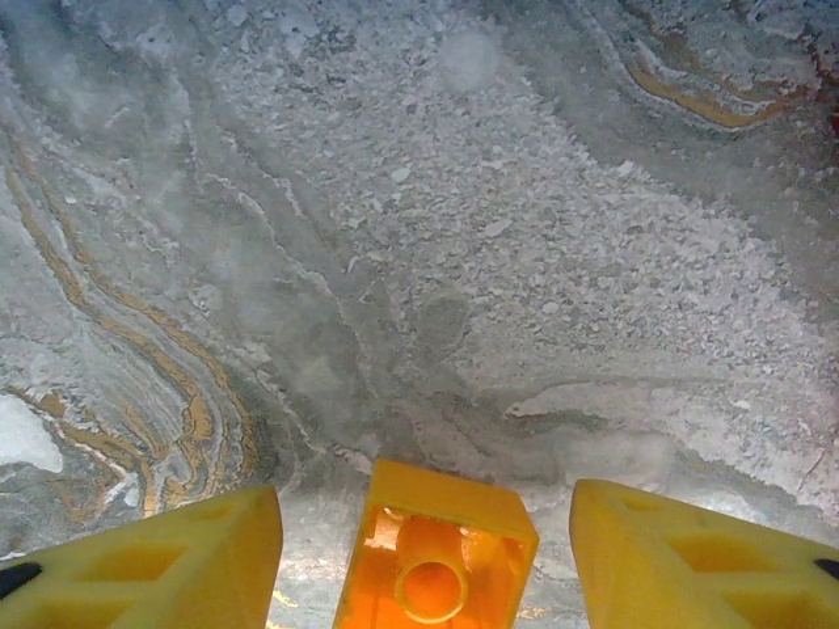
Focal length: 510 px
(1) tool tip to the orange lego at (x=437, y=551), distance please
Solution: 8 mm
